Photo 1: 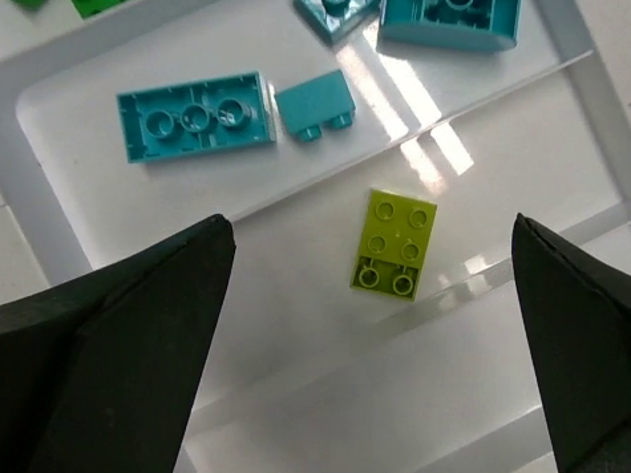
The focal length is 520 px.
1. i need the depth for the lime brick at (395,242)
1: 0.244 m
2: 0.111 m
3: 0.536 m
1
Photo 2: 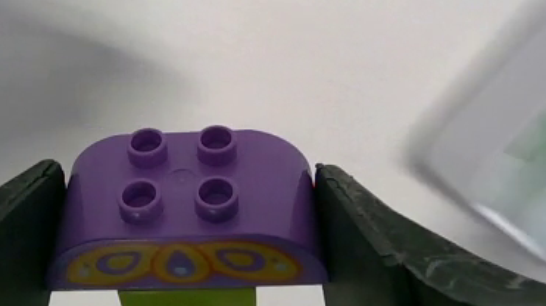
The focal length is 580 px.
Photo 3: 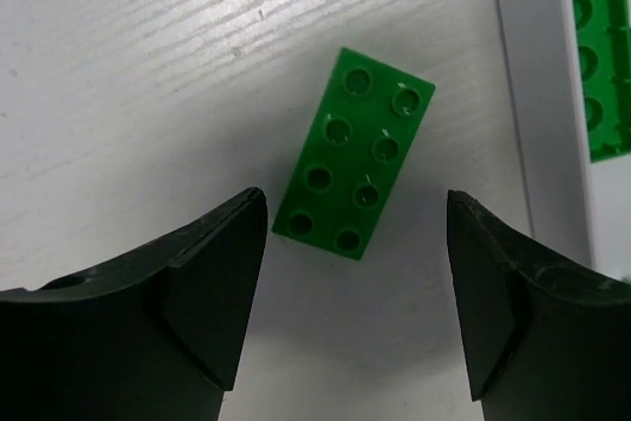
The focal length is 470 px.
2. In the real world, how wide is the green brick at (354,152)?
0.031 m
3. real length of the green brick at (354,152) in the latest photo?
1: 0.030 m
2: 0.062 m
2
